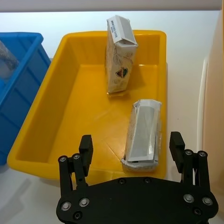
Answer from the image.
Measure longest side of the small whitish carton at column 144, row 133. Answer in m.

0.071

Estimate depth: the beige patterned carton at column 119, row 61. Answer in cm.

26.1

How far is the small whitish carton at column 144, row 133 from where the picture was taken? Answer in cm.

16.7

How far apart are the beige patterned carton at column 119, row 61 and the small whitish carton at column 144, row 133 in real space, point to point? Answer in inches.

5.3

